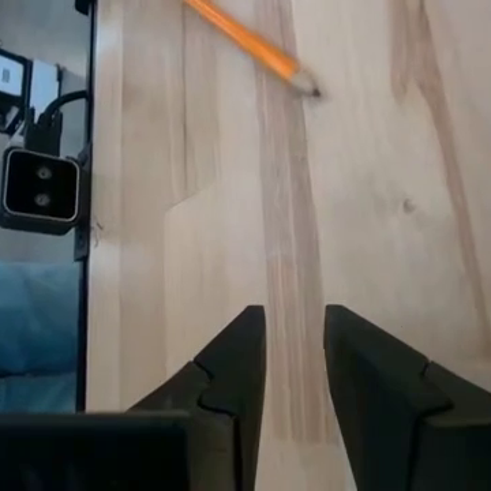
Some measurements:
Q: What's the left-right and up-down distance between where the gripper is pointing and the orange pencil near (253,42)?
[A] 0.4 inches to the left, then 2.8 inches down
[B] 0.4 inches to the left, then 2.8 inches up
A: [B] 0.4 inches to the left, then 2.8 inches up
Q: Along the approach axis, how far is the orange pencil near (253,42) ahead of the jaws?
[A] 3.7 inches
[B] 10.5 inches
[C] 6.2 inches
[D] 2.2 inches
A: [A] 3.7 inches
